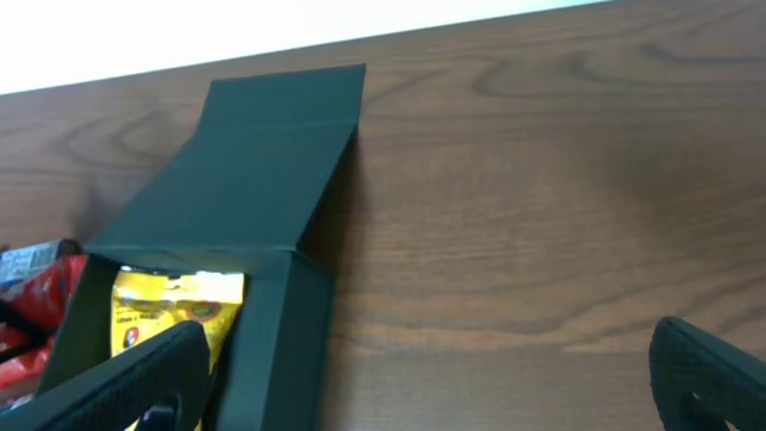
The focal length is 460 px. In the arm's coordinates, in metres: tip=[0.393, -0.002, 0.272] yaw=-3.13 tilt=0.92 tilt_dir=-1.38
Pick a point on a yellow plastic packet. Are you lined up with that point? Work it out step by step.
Yellow plastic packet: at (157, 301)
Going straight down, the gripper lands at: (510, 403)
Error right in the image ≈ -0.300 m
Error up in the image ≈ 0.078 m
Image right, in the arm's axes = (cos(yaw), sin(yaw)) = (cos(-3.13), sin(-3.13)) = (-1.000, -0.012)
Image up, in the arm's axes = (-sin(yaw), cos(yaw)) = (0.012, -1.000)
Move = error right × image right + error up × image up = -0.300 × (-1.000, -0.012) + 0.078 × (0.012, -1.000) = (0.301, -0.074) m
Goal = tip + move = (0.393, -0.002) + (0.301, -0.074) = (0.694, -0.076) m
Distance to move = √(0.301² + (-0.074)²) = 0.310 m
Lined up (within 0.02 m)? 0.310 ≥ 0.02, so no
